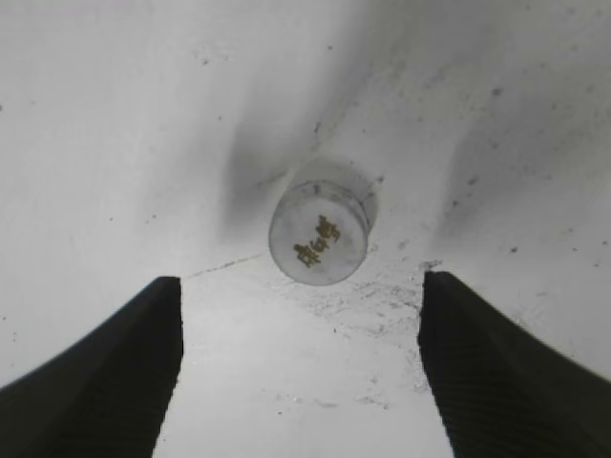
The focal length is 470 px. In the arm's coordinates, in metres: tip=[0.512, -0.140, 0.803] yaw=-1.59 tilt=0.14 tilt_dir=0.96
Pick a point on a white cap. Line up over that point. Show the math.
White cap: pixel (320, 233)
Going straight down, the gripper lands at: (310, 269)
Error right in the image ≈ 0.003 m
Error up in the image ≈ 0.011 m
Image right, in the arm's axes = (cos(yaw), sin(yaw)) = (cos(-1.59), sin(-1.59)) = (-0.019, -1.000)
Image up, in the arm's axes = (-sin(yaw), cos(yaw)) = (1.000, -0.019)
Move = error right · image right + error up · image up = 0.003 · (-0.019, -1.000) + 0.011 · (1.000, -0.019) = (0.011, -0.003) m
Target = tip + move = (0.512, -0.140) + (0.011, -0.003) = (0.523, -0.143) m
Distance to move = √(0.011² + (-0.003)²) = 0.011 m
Lined up already (within 0.02 m)? 0.011 < 0.02, so yes
